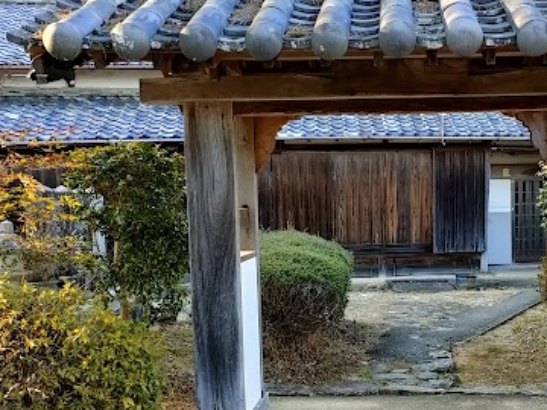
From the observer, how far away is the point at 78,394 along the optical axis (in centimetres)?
471

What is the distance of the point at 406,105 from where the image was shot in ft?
17.4

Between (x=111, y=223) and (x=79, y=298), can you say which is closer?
(x=79, y=298)

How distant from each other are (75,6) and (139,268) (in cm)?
347

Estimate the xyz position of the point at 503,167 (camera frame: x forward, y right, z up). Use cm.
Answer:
(1664, 545, 89)

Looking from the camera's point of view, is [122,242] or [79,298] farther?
[122,242]

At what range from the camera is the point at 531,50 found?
356 centimetres

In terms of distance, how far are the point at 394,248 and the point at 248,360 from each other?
10.0 metres

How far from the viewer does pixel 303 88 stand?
4.58 m

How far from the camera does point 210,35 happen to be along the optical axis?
3.81m

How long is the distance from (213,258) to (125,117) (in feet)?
36.0

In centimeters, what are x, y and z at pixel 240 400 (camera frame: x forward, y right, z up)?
(496, -21, -133)

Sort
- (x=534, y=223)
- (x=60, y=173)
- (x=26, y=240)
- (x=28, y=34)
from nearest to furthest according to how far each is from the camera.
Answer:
(x=28, y=34), (x=26, y=240), (x=60, y=173), (x=534, y=223)

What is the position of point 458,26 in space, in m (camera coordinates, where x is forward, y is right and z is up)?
(3.65, 0.95, 0.91)

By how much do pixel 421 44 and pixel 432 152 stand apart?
11.8 m

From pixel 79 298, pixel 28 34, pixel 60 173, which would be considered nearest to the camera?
pixel 28 34

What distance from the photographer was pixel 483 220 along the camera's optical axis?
15098mm

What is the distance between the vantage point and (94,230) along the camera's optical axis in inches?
310

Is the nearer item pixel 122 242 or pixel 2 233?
pixel 122 242

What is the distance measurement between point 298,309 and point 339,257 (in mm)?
1837

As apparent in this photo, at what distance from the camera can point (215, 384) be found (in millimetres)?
4910

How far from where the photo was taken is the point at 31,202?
7471mm

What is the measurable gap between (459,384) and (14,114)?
37.6ft
